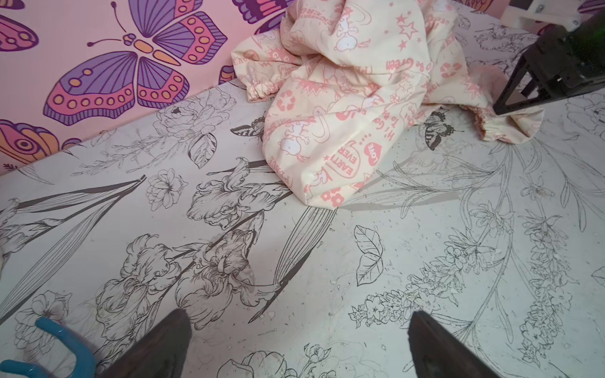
Question: Which sits further from the lens, the spot at (41, 240) or the spot at (490, 351)?
Answer: the spot at (41, 240)

Question: What is the depth value of the spot at (407, 302)?
Answer: 23.8 centimetres

Question: Guess how far the spot at (41, 290) is from the lens.
Answer: 26.6 centimetres

Question: how far away is the spot at (494, 186) from the camera in this shot
Answer: 30.1 centimetres

Question: what is distance of the spot at (527, 19) to the camera
Answer: 53.6 centimetres

Question: how far is the spot at (41, 240) from the spot at (527, 19) in real life
Answer: 97.2 centimetres

